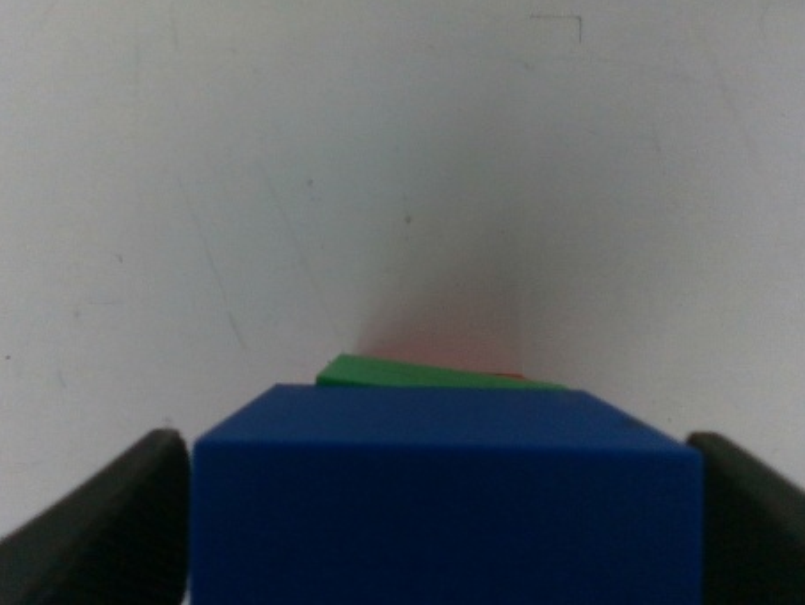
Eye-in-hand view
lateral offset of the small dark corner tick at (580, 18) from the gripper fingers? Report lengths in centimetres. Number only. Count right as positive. 5.2
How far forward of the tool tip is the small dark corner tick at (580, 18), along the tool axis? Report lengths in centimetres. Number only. 15.3
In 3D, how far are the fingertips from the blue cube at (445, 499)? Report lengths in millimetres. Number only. 17
